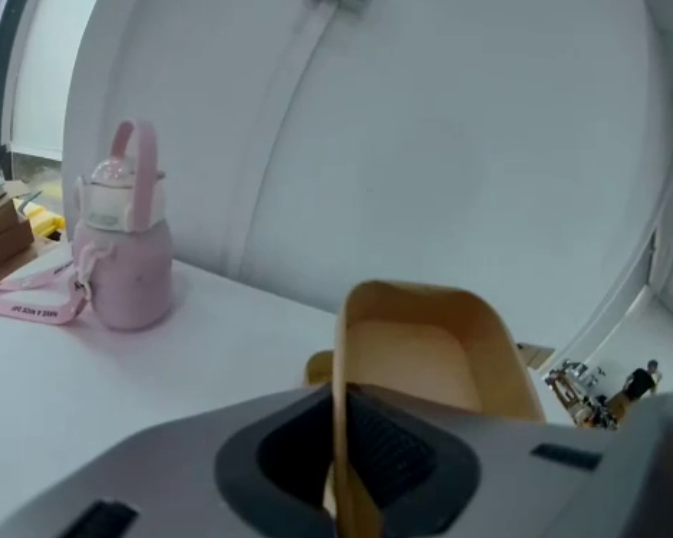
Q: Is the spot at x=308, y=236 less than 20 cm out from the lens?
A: no
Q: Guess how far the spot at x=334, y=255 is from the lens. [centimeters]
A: 39.2 cm
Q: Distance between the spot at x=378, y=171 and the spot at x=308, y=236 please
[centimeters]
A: 15.9 cm
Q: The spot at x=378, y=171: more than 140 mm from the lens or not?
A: yes
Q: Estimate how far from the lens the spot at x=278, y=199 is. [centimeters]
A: 33.2 cm
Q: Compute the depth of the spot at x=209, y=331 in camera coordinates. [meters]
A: 0.238 m
